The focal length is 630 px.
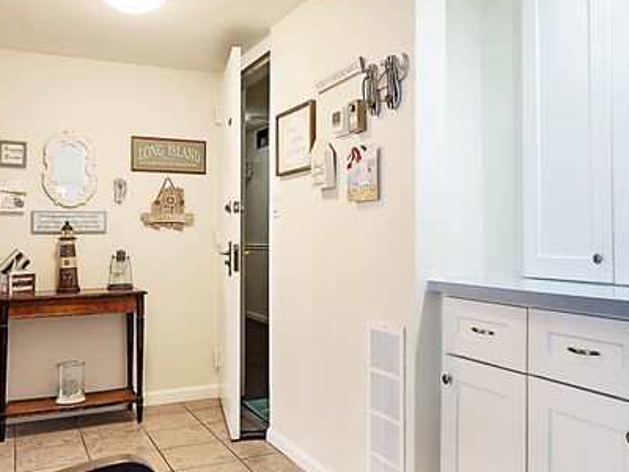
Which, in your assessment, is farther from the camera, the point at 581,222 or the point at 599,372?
the point at 581,222

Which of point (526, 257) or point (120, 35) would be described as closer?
point (526, 257)

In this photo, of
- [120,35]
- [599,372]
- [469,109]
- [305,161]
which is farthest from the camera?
[120,35]

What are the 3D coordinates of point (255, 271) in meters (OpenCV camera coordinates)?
(-0.49, 0.30, 5.34)

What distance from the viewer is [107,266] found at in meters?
4.25

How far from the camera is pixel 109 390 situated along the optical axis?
4166 millimetres

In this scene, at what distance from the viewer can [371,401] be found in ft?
8.14

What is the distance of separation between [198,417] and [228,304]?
844mm

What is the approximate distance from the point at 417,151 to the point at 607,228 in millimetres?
677

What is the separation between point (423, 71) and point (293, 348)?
1624 millimetres

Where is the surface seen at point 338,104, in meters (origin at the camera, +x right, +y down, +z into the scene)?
(0.11, -0.58, 2.77)

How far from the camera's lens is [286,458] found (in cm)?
324

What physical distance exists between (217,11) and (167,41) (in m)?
0.63

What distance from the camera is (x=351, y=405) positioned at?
105 inches

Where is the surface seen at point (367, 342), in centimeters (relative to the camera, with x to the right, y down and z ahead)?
(21, 43, 254)

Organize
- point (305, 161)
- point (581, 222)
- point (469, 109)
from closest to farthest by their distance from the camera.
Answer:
point (581, 222) < point (469, 109) < point (305, 161)

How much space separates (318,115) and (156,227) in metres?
1.87

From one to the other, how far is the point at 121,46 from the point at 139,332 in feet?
5.80

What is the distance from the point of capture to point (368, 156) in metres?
2.51

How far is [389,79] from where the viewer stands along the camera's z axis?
2.35 m

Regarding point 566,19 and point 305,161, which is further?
point 305,161

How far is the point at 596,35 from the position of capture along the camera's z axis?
202 centimetres

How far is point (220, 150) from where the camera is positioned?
445 centimetres
